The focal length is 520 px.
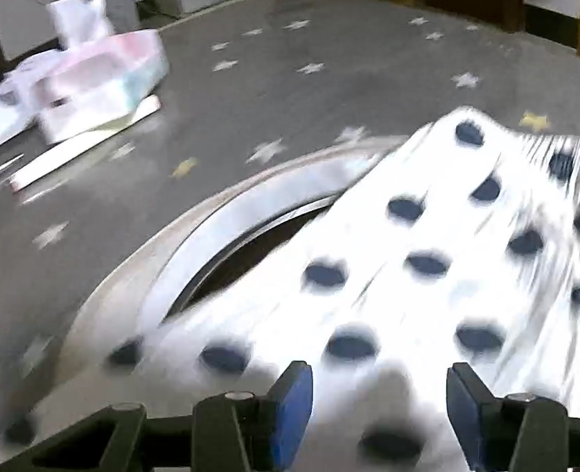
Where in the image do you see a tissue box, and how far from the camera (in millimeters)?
(102, 74), 377 millimeters

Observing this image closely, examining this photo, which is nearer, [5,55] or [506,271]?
[506,271]

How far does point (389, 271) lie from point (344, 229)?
0.036 meters

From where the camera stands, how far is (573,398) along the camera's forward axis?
16.0 centimetres

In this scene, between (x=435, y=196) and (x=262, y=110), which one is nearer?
(x=435, y=196)

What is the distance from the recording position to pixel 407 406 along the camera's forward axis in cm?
17.8

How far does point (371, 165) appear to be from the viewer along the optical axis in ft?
1.035

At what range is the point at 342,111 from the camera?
0.371 m

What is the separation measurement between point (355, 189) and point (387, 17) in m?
0.335

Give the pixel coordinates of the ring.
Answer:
[240, 213]

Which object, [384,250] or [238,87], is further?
[238,87]

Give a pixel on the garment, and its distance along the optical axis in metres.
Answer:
(448,268), 0.230 metres

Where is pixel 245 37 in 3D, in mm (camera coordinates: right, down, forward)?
(-55, -219, 541)

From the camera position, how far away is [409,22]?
1.643 ft

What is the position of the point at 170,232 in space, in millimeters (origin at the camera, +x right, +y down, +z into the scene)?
(-71, -2, 299)

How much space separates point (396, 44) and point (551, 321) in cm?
34.5

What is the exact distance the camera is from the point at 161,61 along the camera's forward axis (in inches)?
18.10

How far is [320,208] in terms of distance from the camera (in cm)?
29.4

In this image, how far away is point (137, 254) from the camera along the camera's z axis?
0.952ft

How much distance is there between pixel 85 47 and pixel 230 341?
30.3 cm
